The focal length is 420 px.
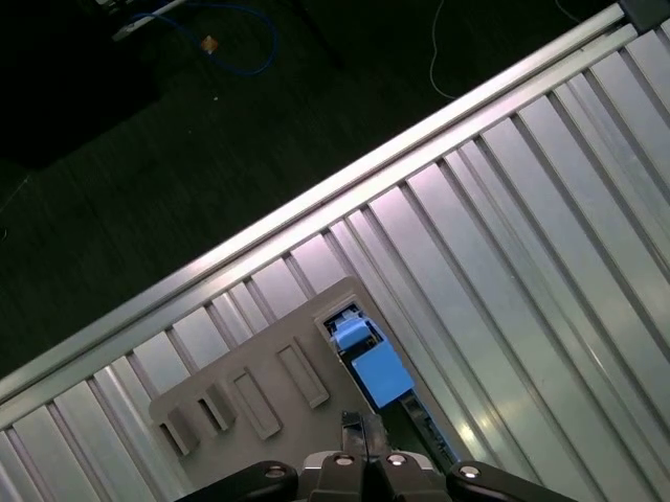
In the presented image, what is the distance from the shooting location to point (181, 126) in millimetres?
1169

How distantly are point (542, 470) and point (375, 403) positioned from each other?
0.818 feet

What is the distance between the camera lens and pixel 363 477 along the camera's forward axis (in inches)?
4.12

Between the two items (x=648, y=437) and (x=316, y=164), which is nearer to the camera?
(x=648, y=437)

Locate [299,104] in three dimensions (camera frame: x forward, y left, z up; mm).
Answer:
(1187, 102, 437)

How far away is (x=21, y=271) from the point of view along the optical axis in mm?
1142

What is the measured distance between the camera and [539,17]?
1.229 m

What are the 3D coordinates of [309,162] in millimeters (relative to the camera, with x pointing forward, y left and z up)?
(1175, 74, 265)

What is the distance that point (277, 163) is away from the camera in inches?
46.13

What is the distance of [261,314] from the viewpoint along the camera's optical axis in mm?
353

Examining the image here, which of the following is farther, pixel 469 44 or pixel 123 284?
pixel 469 44

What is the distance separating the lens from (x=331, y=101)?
1.191 metres

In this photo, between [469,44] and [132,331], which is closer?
[132,331]

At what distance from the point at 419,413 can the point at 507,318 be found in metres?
0.191

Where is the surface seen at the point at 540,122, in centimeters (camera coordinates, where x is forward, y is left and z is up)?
(36.7, -18.3, 11.9)

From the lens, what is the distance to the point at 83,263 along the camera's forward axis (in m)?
1.143

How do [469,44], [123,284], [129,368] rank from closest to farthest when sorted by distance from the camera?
1. [129,368]
2. [123,284]
3. [469,44]

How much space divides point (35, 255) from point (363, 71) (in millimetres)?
1069

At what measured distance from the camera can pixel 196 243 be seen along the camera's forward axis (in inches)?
45.28

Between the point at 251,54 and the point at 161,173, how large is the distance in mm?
429

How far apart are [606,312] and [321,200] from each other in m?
0.269

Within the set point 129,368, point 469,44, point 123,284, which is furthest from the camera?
point 469,44

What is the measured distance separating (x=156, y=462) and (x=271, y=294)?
6.75 inches
